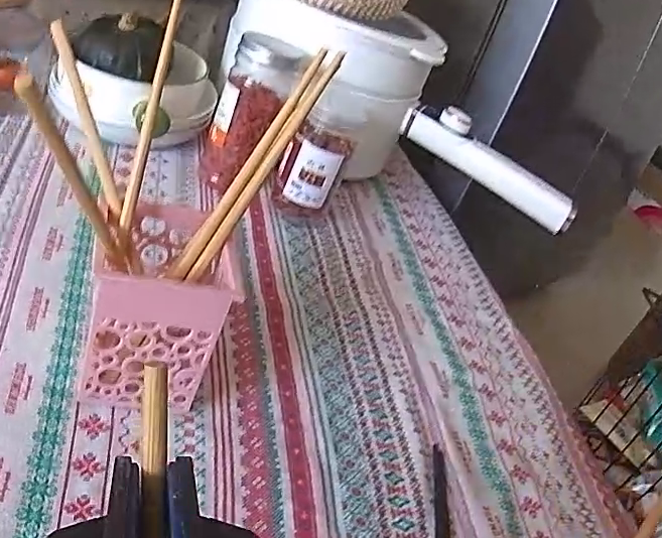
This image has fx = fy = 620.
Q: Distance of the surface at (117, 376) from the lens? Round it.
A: 33 cm
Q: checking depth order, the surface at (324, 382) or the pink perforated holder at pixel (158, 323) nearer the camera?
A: the pink perforated holder at pixel (158, 323)
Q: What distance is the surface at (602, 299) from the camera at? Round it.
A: 162 cm
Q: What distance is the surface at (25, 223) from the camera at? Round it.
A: 44 cm
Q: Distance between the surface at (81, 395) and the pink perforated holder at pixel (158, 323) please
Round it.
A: 7 cm
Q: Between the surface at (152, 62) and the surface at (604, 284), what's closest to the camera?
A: the surface at (152, 62)
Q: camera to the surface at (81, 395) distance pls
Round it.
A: 33 cm
